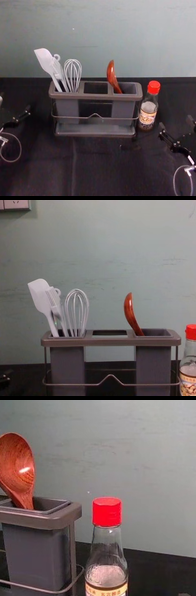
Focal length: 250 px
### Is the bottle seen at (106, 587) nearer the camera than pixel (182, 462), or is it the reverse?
The bottle seen at (106, 587).

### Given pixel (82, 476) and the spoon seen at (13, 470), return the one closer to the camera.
The spoon seen at (13, 470).

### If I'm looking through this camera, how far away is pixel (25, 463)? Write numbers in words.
Twenty-nine centimetres.

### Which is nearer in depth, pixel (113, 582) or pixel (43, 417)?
Pixel (113, 582).

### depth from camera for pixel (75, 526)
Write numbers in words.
Eighty-nine centimetres.

